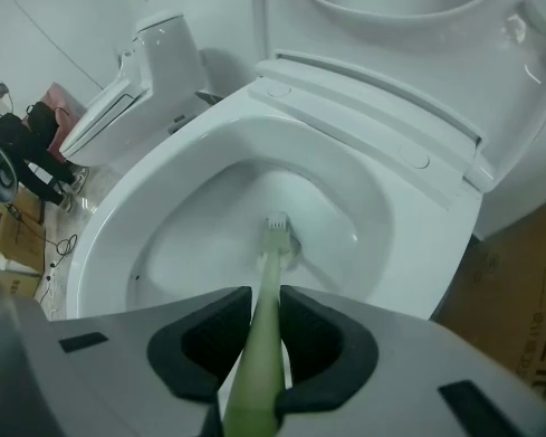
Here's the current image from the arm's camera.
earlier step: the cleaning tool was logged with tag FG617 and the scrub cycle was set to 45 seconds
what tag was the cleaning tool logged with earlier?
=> it was logged with tag FG617.
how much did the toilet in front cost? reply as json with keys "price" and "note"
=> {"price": null, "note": "can't tell the price from a photo"}
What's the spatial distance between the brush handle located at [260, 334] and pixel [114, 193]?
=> 25.7 centimeters
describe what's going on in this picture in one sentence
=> a gripper is holding a long green tool with its white head down in the bowl of a white toilet, with another toilet and part of a person in the background.
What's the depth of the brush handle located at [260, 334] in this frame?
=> 9.5 centimeters
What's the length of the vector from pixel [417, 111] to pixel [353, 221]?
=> 16.2 centimeters
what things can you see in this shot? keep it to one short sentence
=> two white toilets, a green stick with a white head, a gripper with black fingers, cardboard boxes, some cables and part of a person.
